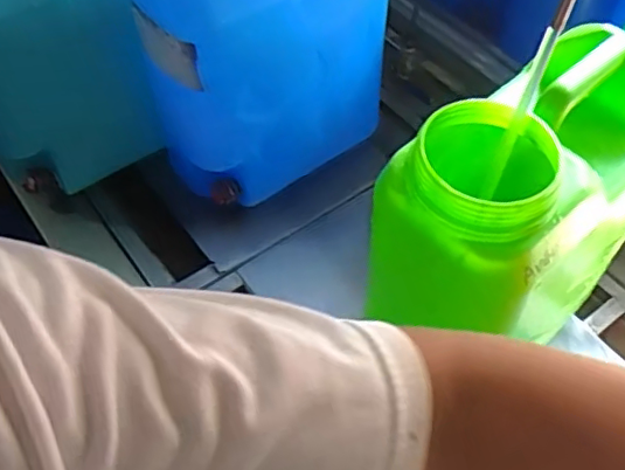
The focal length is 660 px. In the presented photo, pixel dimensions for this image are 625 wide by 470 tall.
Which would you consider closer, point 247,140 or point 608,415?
point 608,415

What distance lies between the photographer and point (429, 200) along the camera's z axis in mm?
505

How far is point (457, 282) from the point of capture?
1.699ft

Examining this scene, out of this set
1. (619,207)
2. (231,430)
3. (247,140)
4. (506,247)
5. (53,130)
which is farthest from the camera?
(53,130)

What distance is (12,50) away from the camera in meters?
0.849

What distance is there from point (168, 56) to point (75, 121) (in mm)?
249

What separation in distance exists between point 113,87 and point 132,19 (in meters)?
0.137

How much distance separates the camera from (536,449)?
28.7 cm

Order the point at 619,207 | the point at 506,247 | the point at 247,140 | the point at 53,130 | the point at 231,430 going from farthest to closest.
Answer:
the point at 53,130 → the point at 247,140 → the point at 619,207 → the point at 506,247 → the point at 231,430

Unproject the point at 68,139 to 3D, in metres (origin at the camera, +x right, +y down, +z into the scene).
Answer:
(-0.355, -0.140, 0.994)

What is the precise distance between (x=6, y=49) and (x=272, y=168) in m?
0.365

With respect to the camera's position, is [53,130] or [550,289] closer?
[550,289]

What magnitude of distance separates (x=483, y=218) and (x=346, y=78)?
1.504ft

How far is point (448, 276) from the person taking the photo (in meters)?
0.520

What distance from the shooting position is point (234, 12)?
2.470 ft

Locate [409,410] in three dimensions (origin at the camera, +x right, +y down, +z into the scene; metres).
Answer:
(0.039, 0.070, 0.270)

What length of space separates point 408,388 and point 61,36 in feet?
2.316

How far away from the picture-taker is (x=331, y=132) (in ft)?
3.082

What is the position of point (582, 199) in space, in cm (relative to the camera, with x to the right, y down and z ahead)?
(22.0, -2.9, 52.5)

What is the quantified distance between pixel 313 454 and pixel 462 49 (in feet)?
3.312

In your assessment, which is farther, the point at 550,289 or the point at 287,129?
the point at 287,129

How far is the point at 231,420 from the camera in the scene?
0.755 ft

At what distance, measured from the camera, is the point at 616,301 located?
869 mm
